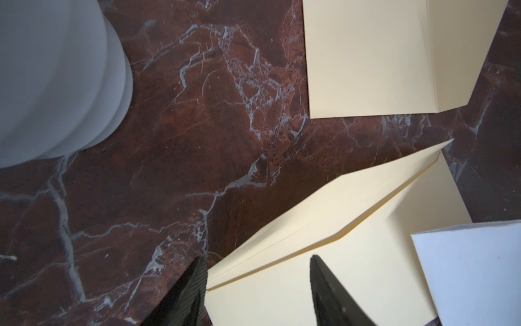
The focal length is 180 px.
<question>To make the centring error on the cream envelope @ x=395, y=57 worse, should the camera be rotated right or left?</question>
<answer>Left</answer>
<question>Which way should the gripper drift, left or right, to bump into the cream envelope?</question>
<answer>Right</answer>
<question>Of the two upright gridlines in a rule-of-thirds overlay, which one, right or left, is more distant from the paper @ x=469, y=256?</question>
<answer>Left</answer>
